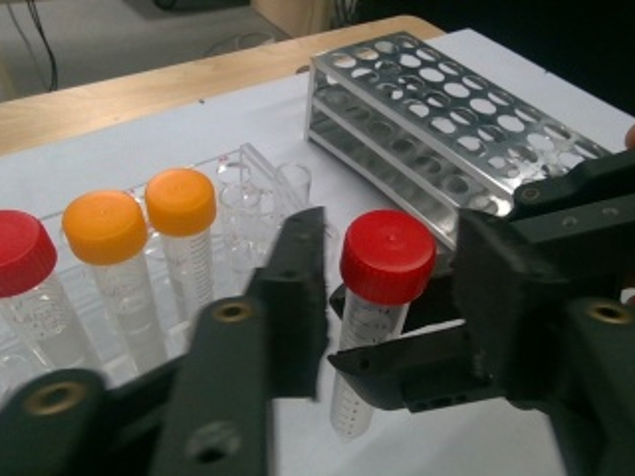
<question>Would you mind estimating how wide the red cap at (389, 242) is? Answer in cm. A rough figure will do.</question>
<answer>2 cm.</answer>
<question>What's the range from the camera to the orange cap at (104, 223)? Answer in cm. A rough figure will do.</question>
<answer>12 cm.</answer>
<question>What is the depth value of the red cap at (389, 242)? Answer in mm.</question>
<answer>101 mm.</answer>
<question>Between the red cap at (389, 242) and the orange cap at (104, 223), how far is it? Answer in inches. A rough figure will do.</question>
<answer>3 in.</answer>
